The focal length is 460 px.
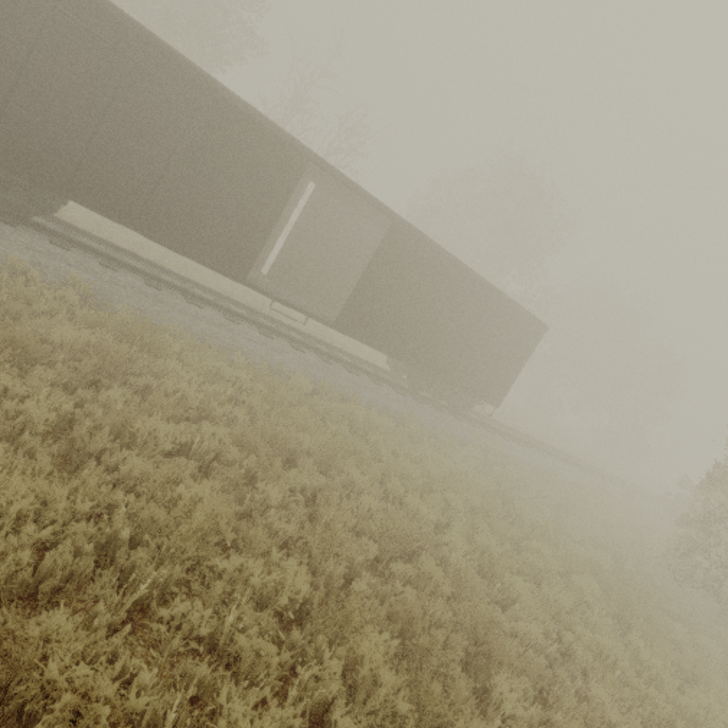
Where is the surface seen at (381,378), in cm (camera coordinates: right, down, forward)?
(67, 48, 1600)

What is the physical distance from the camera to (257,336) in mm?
12894

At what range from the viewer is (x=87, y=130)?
9541 millimetres

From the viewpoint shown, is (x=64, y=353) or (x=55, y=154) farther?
(x=55, y=154)

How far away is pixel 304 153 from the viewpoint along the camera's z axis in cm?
1108

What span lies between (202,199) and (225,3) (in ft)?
66.5

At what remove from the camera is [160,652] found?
407 cm

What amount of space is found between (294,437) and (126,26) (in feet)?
27.8

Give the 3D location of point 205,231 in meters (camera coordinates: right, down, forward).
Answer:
(-3.66, -3.12, 11.07)

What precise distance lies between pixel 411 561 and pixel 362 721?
3.66m

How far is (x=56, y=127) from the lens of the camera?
936 cm

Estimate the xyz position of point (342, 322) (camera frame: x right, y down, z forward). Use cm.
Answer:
(-57, -123, 1341)

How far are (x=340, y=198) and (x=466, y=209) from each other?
65.0 ft

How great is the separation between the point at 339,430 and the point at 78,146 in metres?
7.84

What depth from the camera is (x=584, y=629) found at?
7.54 metres

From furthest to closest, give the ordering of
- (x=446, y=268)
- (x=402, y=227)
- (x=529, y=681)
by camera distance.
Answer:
(x=446, y=268)
(x=402, y=227)
(x=529, y=681)

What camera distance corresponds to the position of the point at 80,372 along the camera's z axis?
718 centimetres

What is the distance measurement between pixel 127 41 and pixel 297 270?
7656 mm

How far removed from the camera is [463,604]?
653 cm

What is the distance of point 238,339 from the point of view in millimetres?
12122

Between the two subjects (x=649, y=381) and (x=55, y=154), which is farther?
(x=649, y=381)

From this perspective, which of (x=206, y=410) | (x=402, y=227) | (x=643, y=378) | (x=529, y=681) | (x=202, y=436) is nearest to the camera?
(x=529, y=681)

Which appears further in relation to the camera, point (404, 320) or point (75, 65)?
point (404, 320)
